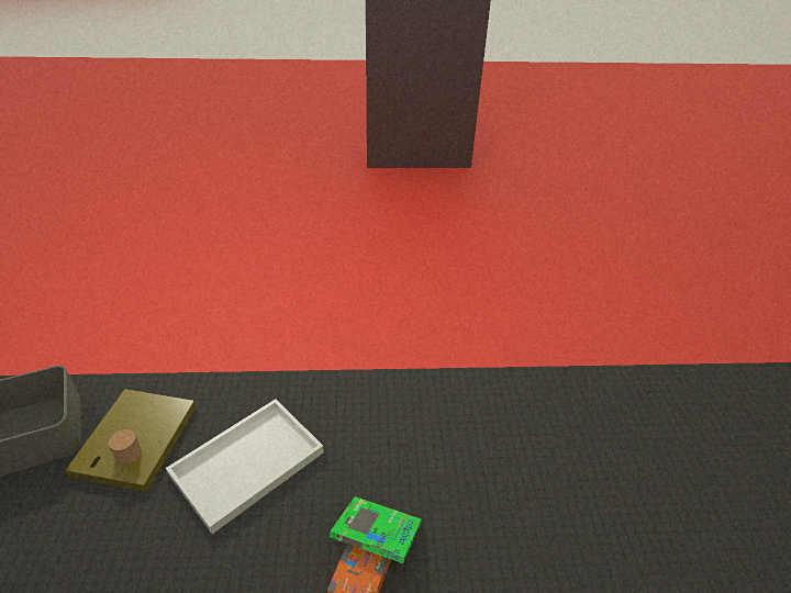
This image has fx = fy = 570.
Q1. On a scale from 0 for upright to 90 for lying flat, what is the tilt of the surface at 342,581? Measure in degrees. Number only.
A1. 90

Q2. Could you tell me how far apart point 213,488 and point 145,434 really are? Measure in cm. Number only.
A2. 14

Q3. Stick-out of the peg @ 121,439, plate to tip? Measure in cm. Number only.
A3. 3

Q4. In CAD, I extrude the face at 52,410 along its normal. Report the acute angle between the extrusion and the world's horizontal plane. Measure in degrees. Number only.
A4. 90

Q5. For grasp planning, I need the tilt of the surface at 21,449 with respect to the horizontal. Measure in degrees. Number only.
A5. 90

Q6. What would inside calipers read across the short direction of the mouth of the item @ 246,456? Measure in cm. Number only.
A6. 11

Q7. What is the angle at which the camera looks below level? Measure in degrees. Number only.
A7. 39

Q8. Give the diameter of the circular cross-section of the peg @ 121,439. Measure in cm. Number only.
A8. 3

